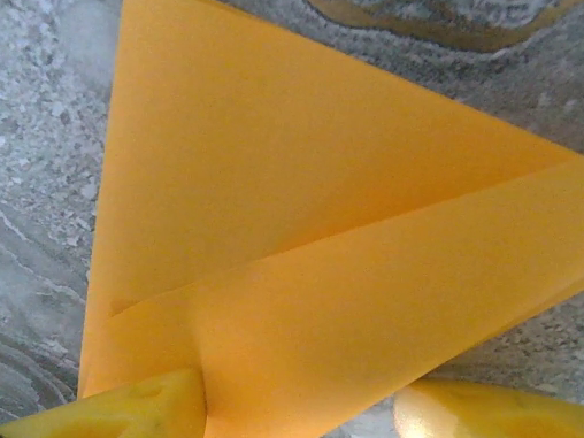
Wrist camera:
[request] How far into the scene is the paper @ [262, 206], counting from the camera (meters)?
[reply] It's roughly 0.073 meters from the lens.
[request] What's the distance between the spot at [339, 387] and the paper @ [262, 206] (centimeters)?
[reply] ~3.8 centimeters
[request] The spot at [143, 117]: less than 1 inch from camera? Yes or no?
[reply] no
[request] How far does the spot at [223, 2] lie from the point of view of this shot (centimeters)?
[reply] It's about 6.1 centimeters away.
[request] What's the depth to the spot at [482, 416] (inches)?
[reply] The spot at [482, 416] sits about 2.6 inches away.
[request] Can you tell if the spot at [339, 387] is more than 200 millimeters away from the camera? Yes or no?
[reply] no
